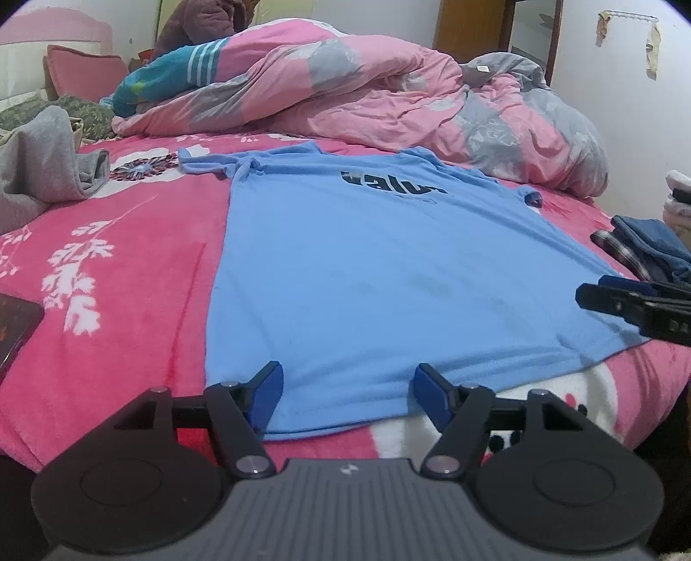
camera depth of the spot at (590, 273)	30.8 cm.
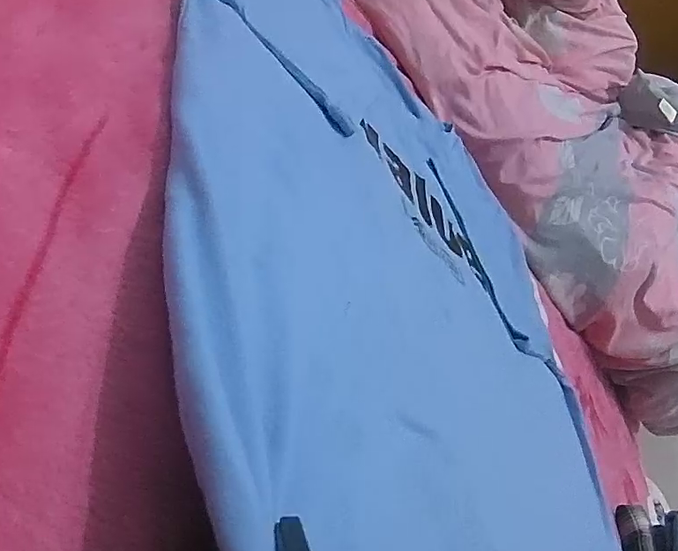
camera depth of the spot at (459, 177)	58.5 cm.
